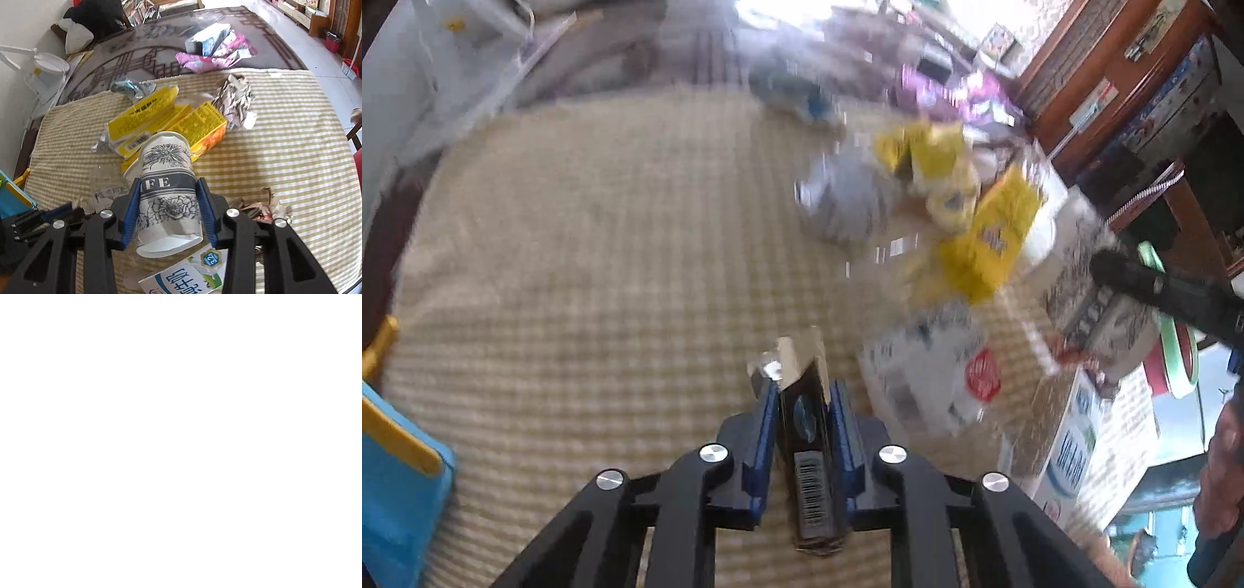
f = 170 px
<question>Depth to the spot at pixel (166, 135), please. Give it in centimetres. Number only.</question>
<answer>13.3</answer>
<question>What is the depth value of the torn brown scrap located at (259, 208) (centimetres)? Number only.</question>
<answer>14.6</answer>
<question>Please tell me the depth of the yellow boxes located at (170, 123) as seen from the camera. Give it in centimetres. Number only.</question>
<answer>20.6</answer>
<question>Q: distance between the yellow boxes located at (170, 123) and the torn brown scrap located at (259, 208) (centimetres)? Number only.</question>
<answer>14.4</answer>
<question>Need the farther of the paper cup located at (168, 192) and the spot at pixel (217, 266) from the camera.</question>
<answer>spot at pixel (217, 266)</answer>
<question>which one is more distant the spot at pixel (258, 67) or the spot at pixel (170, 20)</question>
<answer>spot at pixel (170, 20)</answer>
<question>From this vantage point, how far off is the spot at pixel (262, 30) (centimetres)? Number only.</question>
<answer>34.6</answer>
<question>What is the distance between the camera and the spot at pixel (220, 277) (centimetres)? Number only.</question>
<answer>12.7</answer>
